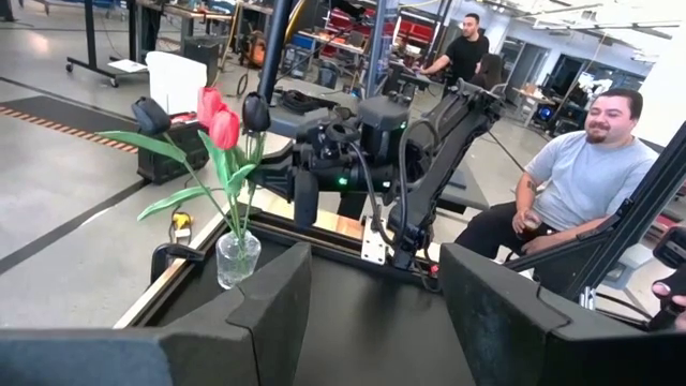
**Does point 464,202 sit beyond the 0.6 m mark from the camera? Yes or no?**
Yes

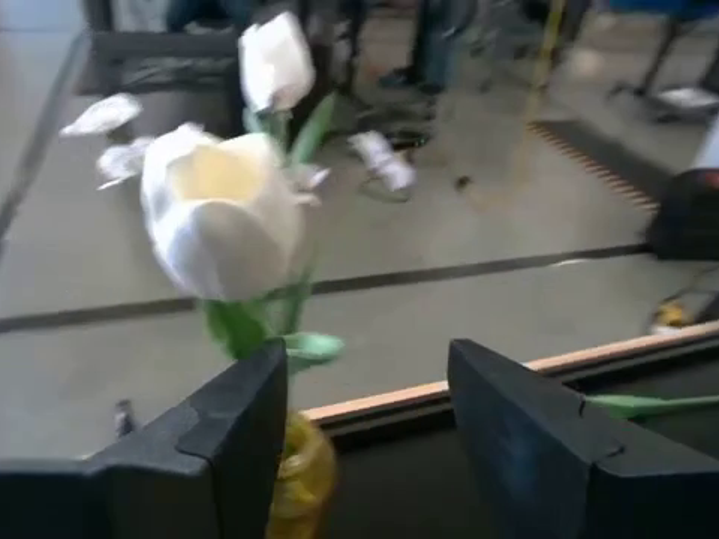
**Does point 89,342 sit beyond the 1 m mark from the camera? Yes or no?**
Yes

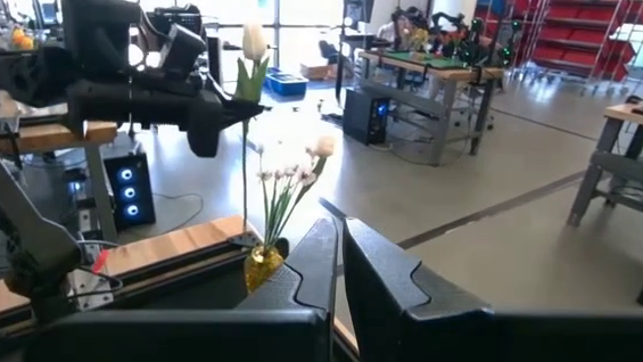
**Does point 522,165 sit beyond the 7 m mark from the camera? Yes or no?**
No

